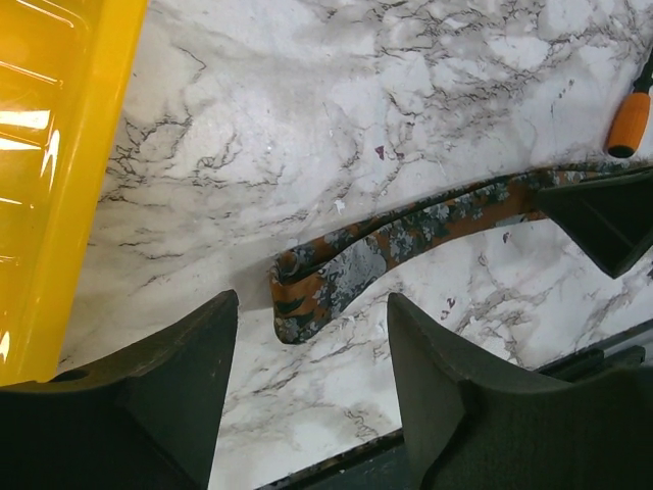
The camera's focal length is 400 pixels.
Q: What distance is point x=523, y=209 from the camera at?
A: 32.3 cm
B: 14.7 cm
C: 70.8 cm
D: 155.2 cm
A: A: 32.3 cm
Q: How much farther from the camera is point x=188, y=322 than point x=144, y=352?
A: 2.2 cm.
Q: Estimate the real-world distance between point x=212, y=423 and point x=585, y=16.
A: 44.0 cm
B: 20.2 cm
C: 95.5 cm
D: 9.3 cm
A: A: 44.0 cm
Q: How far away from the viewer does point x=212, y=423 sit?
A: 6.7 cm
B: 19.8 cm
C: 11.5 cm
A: C: 11.5 cm
